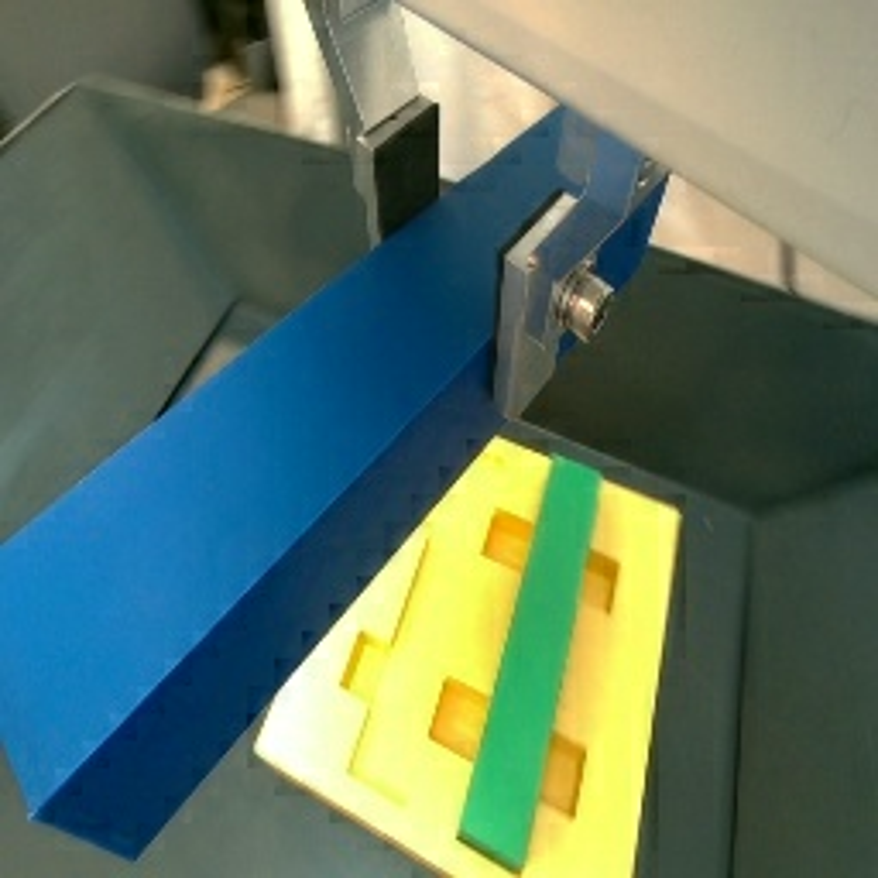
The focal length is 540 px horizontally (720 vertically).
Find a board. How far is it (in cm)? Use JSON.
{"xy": [653, 687], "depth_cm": 34.4}
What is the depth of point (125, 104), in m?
0.499
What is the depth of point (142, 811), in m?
0.105
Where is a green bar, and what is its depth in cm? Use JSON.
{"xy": [533, 653], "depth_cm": 33.0}
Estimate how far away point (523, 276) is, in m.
0.117
